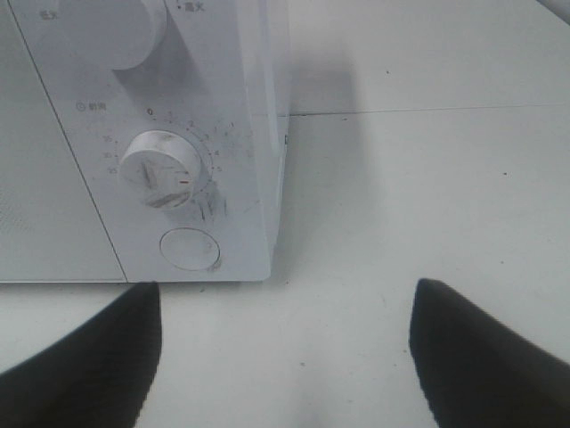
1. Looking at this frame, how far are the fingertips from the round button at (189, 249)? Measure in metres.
~0.155 metres
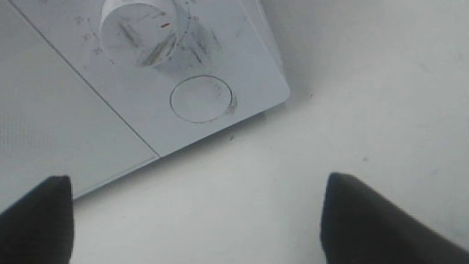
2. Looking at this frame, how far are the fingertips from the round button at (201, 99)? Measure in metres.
~0.136 metres
